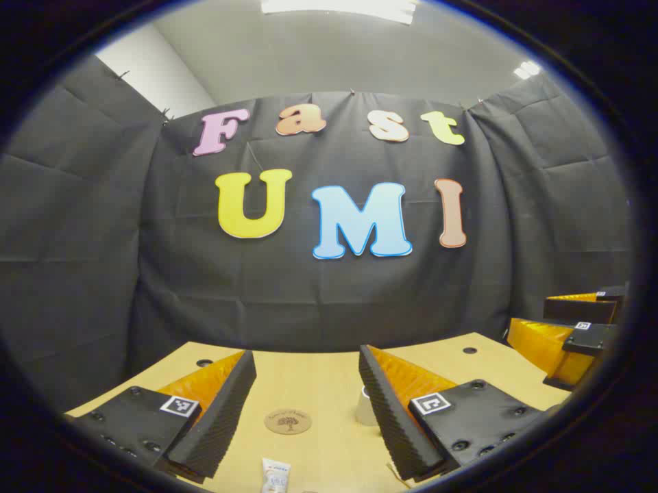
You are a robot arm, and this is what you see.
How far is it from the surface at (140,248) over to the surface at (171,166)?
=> It's about 56.2 centimetres.
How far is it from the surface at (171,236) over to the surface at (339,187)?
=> It's about 85.5 centimetres.
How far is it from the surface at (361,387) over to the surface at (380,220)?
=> It's about 73.7 centimetres.
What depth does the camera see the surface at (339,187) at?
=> The camera is 94.5 centimetres from the surface at (339,187).
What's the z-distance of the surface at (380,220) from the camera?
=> Close to 92.7 centimetres.
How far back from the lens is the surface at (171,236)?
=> Approximately 85.9 centimetres.
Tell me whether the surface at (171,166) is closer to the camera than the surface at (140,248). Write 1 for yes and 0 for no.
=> 0
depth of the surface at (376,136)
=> The surface at (376,136) sits about 97.6 centimetres away.
